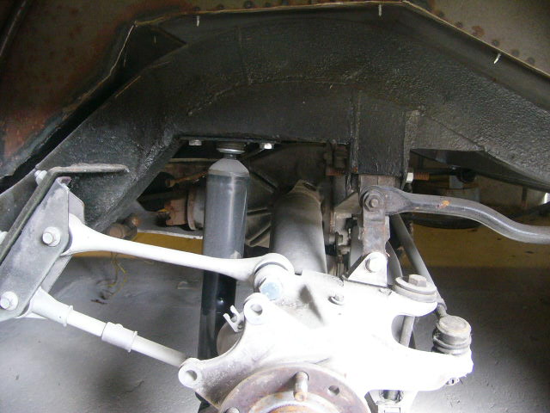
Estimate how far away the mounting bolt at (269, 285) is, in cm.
59.0
